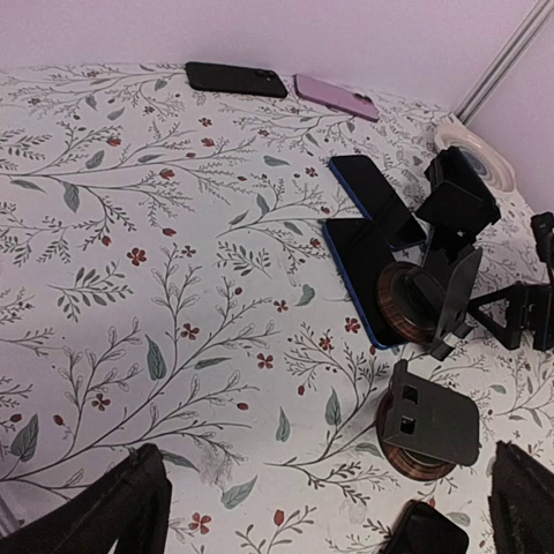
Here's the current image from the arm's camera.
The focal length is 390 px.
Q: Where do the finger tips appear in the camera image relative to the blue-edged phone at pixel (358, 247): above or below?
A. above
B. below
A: B. below
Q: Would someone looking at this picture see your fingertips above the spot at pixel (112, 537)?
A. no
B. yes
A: B. yes
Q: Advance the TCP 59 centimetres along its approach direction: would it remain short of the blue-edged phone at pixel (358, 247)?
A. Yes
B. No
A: B. No
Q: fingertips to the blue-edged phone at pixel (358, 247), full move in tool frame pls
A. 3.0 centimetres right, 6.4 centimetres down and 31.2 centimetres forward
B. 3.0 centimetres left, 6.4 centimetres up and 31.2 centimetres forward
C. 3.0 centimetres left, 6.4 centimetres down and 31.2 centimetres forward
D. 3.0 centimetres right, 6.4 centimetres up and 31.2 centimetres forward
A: A. 3.0 centimetres right, 6.4 centimetres down and 31.2 centimetres forward
